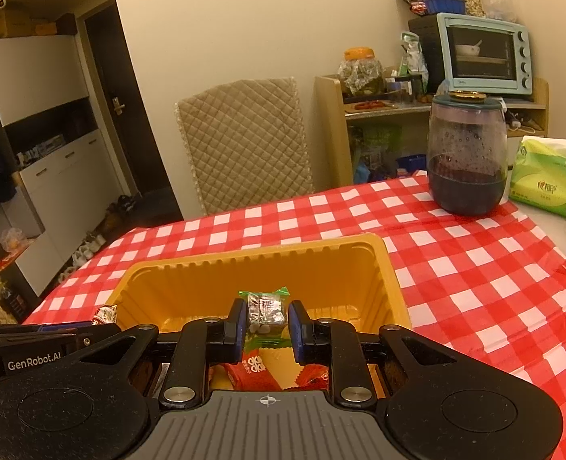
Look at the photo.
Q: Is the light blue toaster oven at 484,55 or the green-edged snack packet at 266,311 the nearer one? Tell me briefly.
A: the green-edged snack packet
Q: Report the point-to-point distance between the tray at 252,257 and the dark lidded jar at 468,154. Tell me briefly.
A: Close to 299 millimeters.
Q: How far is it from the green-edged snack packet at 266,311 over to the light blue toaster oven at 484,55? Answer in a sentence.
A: I'd say 1222 millimeters.
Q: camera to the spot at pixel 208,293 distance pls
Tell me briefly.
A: Around 306 millimeters.
